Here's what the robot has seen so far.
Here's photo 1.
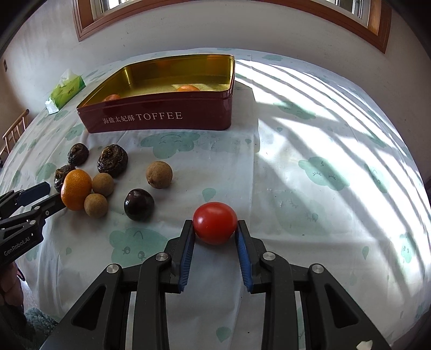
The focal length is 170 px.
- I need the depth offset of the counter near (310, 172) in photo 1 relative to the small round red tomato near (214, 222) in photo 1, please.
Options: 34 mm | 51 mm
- 51 mm
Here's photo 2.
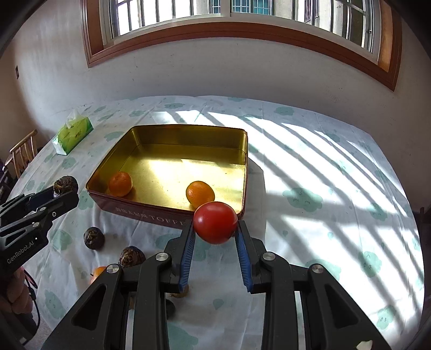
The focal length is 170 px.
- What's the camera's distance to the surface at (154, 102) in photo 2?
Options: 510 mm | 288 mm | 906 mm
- 510 mm
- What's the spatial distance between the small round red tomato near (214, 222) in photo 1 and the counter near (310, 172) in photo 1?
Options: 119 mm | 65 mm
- 119 mm
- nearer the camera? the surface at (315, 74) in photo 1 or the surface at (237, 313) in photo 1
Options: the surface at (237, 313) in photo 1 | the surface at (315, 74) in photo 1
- the surface at (237, 313) in photo 1
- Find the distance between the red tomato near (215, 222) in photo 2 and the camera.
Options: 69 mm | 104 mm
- 104 mm
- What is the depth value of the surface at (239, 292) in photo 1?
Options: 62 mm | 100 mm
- 100 mm
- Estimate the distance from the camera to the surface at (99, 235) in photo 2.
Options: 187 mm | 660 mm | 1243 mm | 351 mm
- 187 mm
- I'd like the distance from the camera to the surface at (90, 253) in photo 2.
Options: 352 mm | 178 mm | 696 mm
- 178 mm
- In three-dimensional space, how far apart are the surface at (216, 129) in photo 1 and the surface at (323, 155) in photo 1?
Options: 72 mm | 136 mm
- 136 mm
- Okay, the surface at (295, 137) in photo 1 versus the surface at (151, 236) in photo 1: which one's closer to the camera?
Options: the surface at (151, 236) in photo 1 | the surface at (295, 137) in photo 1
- the surface at (151, 236) in photo 1
